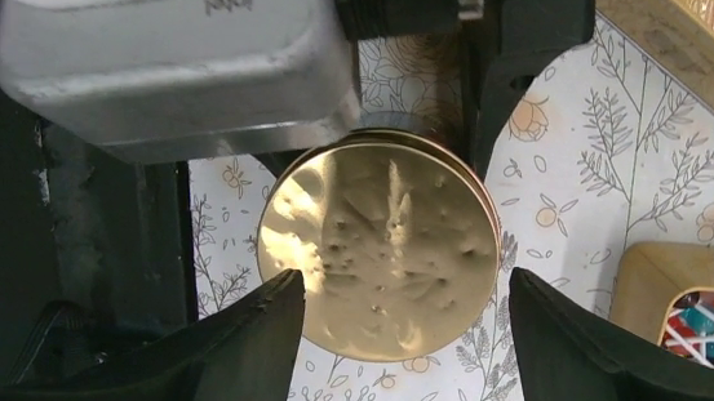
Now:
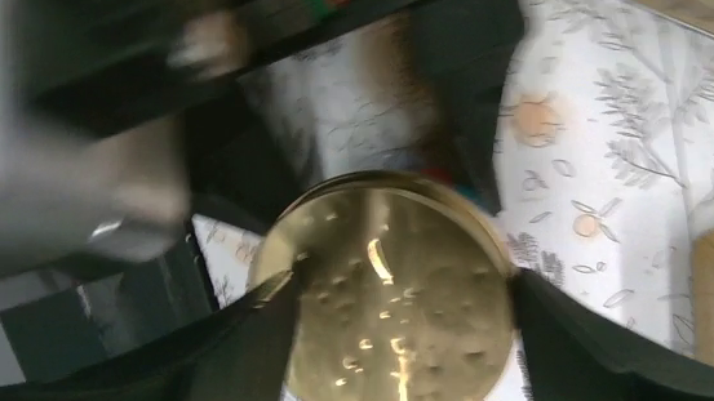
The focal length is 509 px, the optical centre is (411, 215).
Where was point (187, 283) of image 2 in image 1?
[162, 193]
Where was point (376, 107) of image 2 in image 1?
[392, 71]
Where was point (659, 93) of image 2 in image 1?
[631, 120]
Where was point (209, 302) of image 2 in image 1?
[180, 215]
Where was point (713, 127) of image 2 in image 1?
[664, 158]
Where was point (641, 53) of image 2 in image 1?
[626, 84]
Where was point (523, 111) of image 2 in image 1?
[520, 107]
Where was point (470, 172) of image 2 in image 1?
[477, 147]
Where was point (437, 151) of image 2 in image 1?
[438, 123]
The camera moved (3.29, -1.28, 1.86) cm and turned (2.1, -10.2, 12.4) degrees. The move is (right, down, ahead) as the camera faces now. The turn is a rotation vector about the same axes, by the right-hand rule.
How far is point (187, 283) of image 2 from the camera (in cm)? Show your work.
Same point in image 1: (162, 193)
Lens distortion: small
Without the rotation = (162, 193) rotated by (-2.1, 10.2, -12.4) degrees = (268, 253)
Shift in x = 268 - 187 = 81 px
Pixels from centre = 268 - 411 = -143 px
Depth = (focal length * move right - pixels from centre * move ahead) / shift = (509 * 3.29 - (-143) * 1.86) / 81 = (1674.61 - (-265.98)) / 81 = 1940.59 / 81 = 24.0 cm
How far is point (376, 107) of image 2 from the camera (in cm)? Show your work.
Same point in image 1: (392, 71)
Lens distortion: small
Without the rotation = (392, 71) rotated by (-2.1, 10.2, -12.4) degrees = (454, 88)
Shift in x = 454 - 376 = 78 px
Pixels from centre = 454 - 411 = 43 px
Depth = (focal length * move right - pixels from centre * move ahead) / shift = (509 * 3.29 - 43 * 1.86) / 78 = (1674.61 - 79.98) / 78 = 1594.63 / 78 = 20.4 cm
